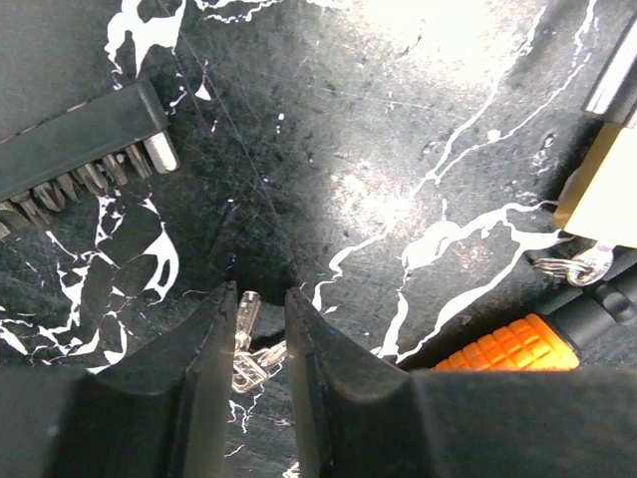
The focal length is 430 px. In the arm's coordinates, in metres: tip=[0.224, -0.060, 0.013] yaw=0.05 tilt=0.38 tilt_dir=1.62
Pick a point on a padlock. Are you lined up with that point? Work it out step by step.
Padlock: at (626, 207)
Spot straight below the gripper: (258, 293)
Gap right in the image ~ 0.104 m
Gap up in the image ~ 0.039 m
Image right, in the arm's axes = (cos(yaw), sin(yaw)) = (cos(0.05), sin(0.05)) = (0.999, 0.050)
Image up, in the arm's axes = (-sin(yaw), cos(yaw)) = (-0.050, 0.999)
Move = gap right * image right + gap up * image up = 0.104 * (0.999, 0.050) + 0.039 * (-0.050, 0.999) = (0.102, 0.044) m
New position = tip + move = (0.224, -0.060) + (0.102, 0.044) = (0.326, -0.016) m
Distance to move = sqrt(0.102**2 + 0.044**2) = 0.111 m
Lined up (within 0.02 m)? 0.111 >= 0.02, so no
